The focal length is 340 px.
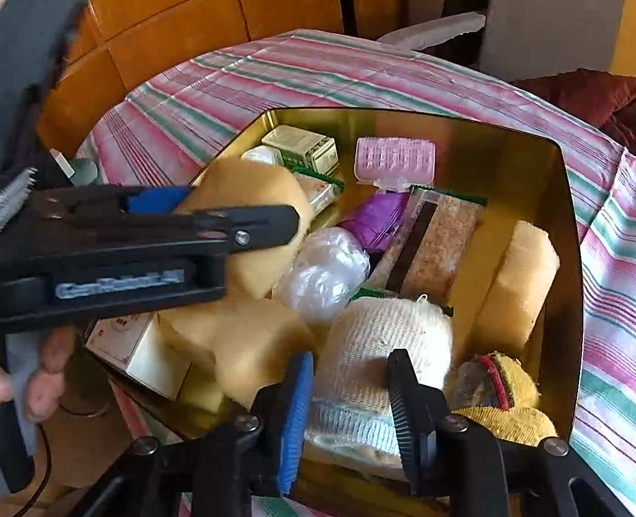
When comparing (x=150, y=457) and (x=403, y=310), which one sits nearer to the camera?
(x=150, y=457)

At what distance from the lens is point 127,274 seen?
0.252 feet

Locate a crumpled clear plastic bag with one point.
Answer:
[324,276]

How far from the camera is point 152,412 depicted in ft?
0.47

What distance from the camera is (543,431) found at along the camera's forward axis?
0.10 m

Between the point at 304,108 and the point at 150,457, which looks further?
the point at 304,108

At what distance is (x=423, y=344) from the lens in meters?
0.13

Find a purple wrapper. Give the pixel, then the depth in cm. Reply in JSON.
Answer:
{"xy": [378, 221], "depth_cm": 20.7}

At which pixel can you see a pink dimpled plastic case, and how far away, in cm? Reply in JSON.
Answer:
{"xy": [395, 161], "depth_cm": 25.3}

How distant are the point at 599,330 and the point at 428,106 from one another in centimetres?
30.5

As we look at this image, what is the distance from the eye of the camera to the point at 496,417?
0.353ft

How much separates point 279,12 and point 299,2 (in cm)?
8.2

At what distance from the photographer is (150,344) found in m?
0.17

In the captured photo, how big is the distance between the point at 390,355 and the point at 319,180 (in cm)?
18.9

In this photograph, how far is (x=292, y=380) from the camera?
10.3cm

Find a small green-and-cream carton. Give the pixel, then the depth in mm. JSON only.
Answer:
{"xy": [302, 150], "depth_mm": 287}

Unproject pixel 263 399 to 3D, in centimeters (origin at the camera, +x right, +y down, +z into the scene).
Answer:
(-1.8, 4.3, 9.7)

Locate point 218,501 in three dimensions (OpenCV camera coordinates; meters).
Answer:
(-0.022, 0.049, 0.054)

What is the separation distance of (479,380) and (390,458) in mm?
50

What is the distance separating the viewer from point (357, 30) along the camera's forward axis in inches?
39.78

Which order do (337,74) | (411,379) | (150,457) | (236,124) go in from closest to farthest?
(150,457) < (411,379) < (236,124) < (337,74)
